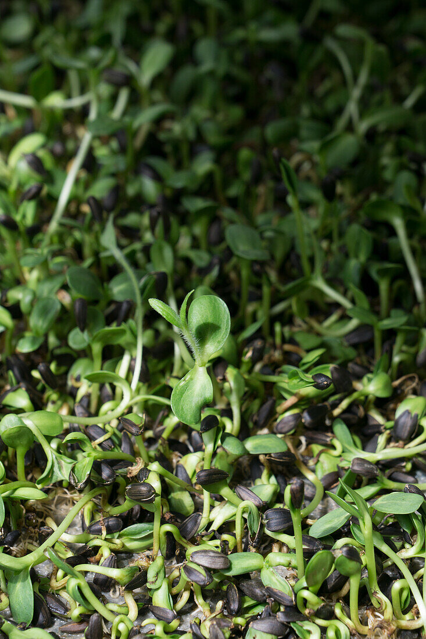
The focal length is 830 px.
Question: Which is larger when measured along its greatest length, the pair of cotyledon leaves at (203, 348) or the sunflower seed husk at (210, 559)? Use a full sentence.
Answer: Looking at the pair of cotyledon leaves at (203, 348) and the sunflower seed husk at (210, 559), the one that is larger in reality is the pair of cotyledon leaves.

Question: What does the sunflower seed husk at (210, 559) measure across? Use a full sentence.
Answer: The width of the sunflower seed husk at (210, 559) is 0.5 centimetres.

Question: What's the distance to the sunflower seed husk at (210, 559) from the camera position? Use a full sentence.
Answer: From the lens, the sunflower seed husk at (210, 559) is about 24.1 centimetres away.

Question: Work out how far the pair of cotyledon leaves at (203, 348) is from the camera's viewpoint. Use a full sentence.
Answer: Seen from the camera, the pair of cotyledon leaves at (203, 348) lies at a depth of 24.1 centimetres.

